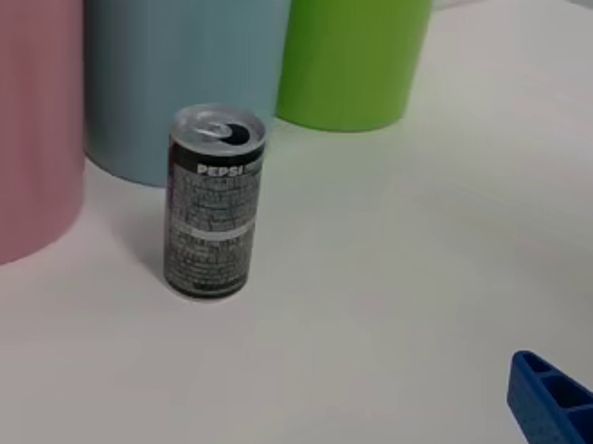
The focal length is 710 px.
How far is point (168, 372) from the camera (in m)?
0.365
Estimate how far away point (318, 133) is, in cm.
59.5
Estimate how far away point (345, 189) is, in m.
0.530
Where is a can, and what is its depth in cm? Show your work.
Pixel: (212, 204)
Endpoints: (207, 300), (219, 106)
Size in pixels = sqrt((219 - 207)^2 + (300 - 106)^2) = 194 px
Real size ≈ 11.2 cm
Depth = focal length * real size / size in pixels = 710 * 11.2 / 194 = 41.0 cm
